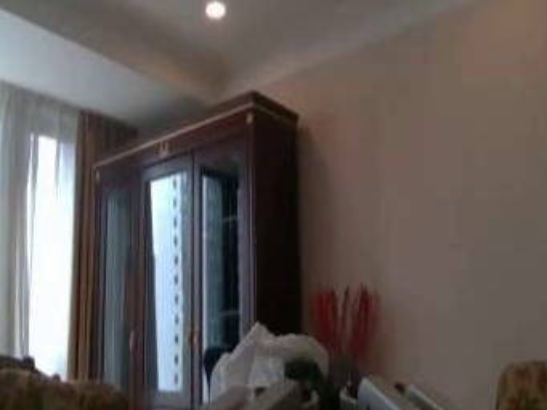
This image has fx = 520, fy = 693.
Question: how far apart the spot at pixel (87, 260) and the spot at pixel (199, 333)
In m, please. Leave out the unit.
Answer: 1.265

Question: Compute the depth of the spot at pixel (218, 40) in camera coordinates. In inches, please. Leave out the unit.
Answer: 138.2

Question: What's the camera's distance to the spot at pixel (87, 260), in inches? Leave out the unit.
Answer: 150.9

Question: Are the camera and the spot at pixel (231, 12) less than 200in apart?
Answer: yes

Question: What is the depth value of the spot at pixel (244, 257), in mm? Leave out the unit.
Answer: 2885

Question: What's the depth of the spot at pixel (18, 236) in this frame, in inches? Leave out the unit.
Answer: 141.3

